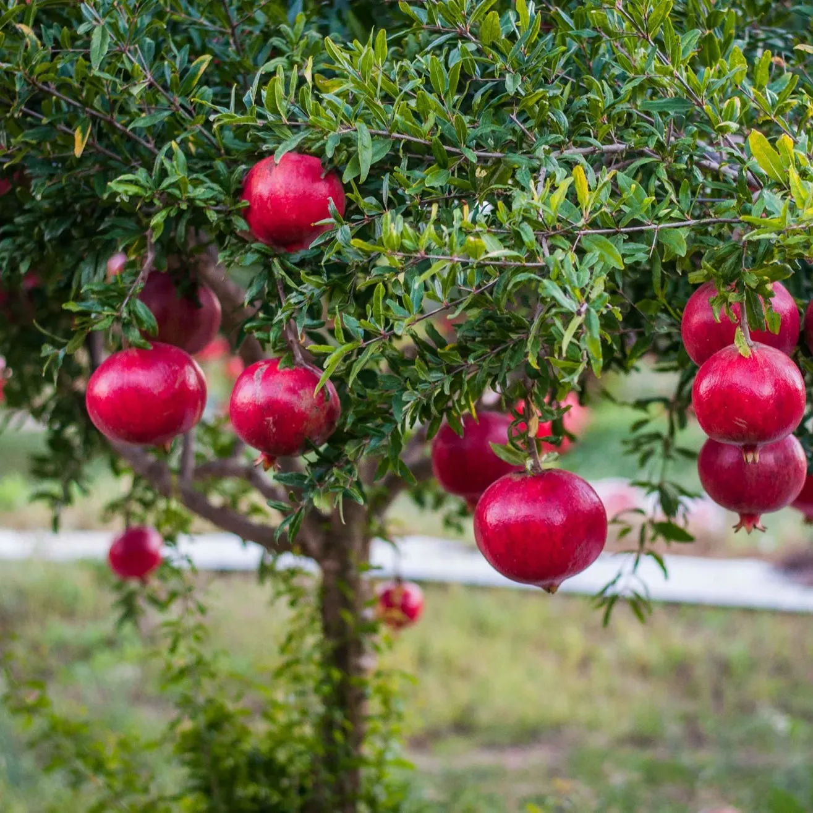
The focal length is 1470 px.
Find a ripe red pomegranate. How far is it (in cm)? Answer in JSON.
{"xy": [541, 526], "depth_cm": 108.7}
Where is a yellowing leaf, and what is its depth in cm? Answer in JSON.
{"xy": [766, 156], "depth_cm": 99.0}
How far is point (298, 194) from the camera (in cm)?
109.6
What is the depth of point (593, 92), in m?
1.071
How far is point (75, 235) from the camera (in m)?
1.290
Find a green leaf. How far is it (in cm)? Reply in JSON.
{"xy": [364, 149], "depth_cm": 104.2}
